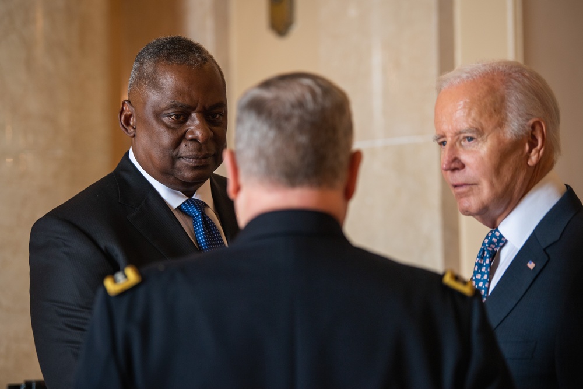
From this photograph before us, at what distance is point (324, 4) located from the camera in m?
5.93

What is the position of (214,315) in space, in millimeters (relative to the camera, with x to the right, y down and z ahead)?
(-150, 237, 1369)

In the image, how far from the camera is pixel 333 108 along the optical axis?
140 centimetres

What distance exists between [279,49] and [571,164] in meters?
3.06

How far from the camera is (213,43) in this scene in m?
6.48

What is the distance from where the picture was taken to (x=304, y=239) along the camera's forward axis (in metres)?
1.41

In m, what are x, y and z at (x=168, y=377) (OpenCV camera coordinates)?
(-0.24, 0.36, 1.37)

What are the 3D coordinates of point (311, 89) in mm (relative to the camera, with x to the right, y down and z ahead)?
(39, -208, 1384)

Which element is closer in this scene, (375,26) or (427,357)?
(427,357)

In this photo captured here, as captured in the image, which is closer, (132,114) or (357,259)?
(357,259)

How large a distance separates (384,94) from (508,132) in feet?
10.1

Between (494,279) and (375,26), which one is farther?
(375,26)

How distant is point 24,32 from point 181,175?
2.87 meters

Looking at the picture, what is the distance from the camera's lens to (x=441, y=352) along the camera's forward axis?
4.69 ft

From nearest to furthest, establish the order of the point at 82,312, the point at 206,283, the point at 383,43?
1. the point at 206,283
2. the point at 82,312
3. the point at 383,43

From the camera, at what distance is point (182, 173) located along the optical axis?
2500mm

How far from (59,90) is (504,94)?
11.4 ft

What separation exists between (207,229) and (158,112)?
46cm

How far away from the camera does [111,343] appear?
1.37 meters

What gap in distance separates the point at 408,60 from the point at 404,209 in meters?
1.14

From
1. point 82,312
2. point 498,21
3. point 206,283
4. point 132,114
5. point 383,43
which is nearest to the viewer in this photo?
point 206,283

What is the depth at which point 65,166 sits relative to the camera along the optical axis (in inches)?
198

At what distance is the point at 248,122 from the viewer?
1396mm
